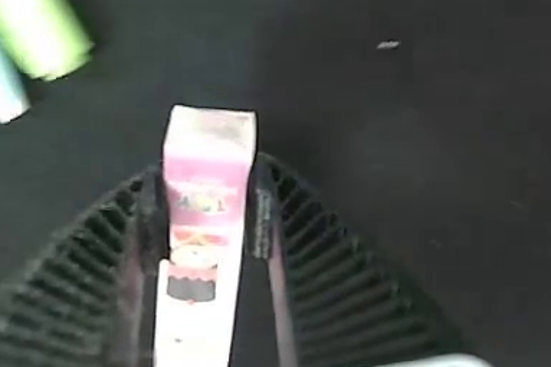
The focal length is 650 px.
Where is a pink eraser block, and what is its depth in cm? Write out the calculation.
Location: (209, 151)
Edges: (171, 239), (242, 246)
Size in pixels = √((242 − 171)² + (246 − 239)²) = 71 px
Real size ≈ 1.4 cm
Distance = focal length × real size / size in pixels = 650 × 1.4 / 71 = 12.8 cm
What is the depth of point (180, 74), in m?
0.16
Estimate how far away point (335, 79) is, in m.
0.16
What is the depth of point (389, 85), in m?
0.16
